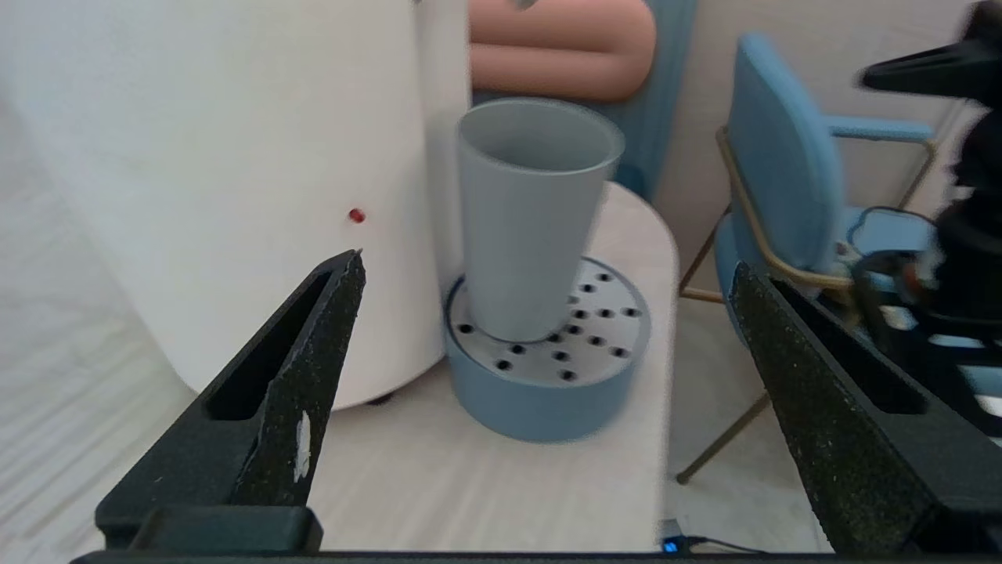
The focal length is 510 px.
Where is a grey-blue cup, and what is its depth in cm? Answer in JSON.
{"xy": [541, 147], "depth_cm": 27.8}
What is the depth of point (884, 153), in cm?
125.6
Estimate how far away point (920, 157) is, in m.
1.262
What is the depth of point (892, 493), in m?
0.071
